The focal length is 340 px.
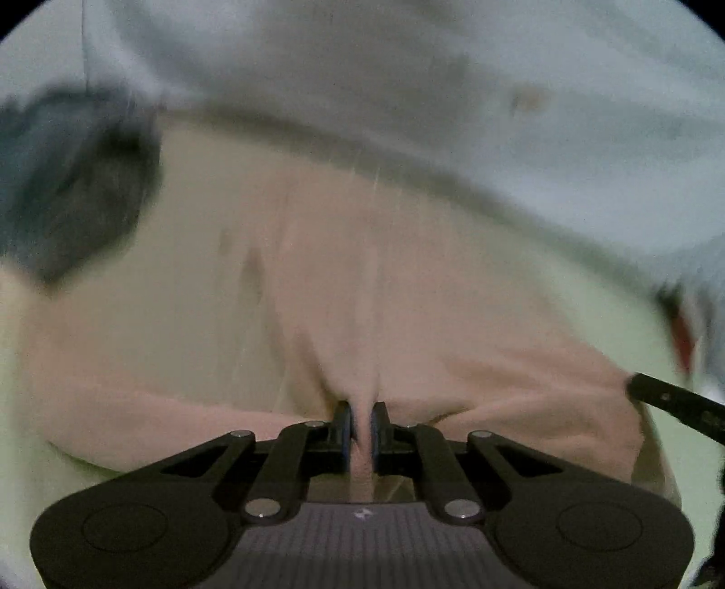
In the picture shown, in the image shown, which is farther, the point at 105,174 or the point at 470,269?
the point at 470,269

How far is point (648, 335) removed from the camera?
533mm

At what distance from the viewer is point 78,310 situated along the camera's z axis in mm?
240

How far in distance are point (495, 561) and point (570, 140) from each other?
1.967 ft

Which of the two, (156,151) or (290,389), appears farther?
(156,151)

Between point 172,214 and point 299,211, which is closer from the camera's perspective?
point 172,214

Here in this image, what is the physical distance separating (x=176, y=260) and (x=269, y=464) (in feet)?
0.977

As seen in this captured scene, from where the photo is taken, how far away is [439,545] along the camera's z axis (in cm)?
5.0

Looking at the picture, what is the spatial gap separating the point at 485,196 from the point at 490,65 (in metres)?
0.230

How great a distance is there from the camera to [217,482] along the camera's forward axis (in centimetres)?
6.7

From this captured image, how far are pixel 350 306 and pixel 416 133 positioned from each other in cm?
33.5

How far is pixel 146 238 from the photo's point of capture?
30.8 cm

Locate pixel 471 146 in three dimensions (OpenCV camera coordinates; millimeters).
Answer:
(179, -297, 464)

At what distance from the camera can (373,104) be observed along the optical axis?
1.428 ft

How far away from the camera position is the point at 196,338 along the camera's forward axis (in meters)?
0.265

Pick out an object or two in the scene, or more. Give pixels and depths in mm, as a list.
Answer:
- pale pink garment (345, 290): 331 mm

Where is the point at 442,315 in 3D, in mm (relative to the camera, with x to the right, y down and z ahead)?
(86, -18, 347)

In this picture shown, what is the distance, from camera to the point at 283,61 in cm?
38.3
